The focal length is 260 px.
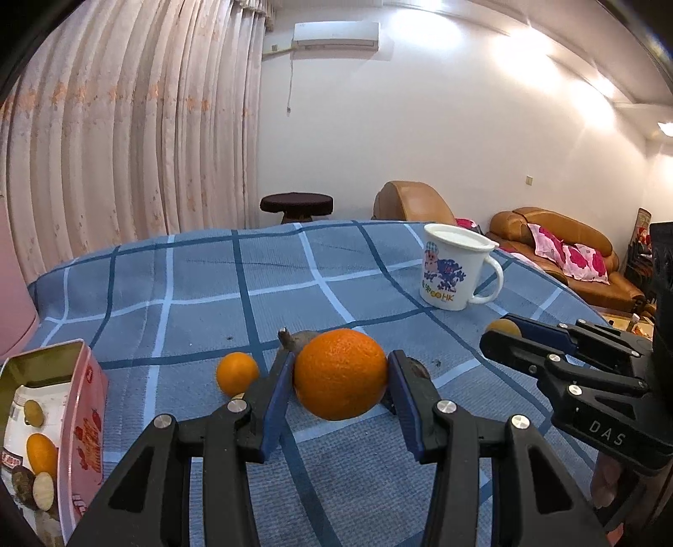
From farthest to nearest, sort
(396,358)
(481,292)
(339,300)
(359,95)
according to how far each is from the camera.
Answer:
1. (359,95)
2. (481,292)
3. (339,300)
4. (396,358)

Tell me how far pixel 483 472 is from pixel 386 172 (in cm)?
252.3

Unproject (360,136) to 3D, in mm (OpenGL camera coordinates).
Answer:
(203, 1455, -2134)

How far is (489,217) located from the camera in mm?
2300

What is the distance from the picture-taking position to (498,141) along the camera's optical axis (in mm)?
1921

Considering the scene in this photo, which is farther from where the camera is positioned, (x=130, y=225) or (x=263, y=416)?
(x=130, y=225)

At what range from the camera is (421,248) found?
17.50 inches

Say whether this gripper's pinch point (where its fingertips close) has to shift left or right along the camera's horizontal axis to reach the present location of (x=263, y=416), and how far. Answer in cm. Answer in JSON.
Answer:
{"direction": "left", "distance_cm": 2.3}

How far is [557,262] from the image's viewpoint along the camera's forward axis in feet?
5.270

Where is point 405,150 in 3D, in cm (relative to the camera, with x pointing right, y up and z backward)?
(63.3, 132.9, -215.2)

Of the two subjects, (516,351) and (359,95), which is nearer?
(516,351)

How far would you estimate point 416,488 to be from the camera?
0.124 meters

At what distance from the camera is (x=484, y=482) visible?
119mm

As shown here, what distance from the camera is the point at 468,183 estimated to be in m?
2.197

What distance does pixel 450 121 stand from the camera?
1932 millimetres

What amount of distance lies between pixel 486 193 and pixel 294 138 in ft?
6.547

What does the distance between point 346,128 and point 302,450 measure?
8.391 feet

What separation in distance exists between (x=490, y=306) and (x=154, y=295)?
46.6 cm

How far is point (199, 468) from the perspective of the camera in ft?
0.397

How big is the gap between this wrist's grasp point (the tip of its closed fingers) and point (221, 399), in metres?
0.117

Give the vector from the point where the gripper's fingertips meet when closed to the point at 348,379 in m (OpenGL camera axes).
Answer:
(0.004, -0.002, 0.028)

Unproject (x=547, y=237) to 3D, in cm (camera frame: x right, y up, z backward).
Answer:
(180.1, 45.6, -167.5)

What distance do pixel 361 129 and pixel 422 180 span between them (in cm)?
76.2

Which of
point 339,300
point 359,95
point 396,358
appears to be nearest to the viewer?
point 396,358

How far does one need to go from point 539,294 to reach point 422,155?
2.328 m

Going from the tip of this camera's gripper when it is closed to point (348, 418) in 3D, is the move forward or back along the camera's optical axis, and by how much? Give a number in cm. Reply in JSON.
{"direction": "back", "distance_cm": 2.1}

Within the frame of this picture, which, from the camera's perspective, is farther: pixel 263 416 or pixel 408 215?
pixel 408 215
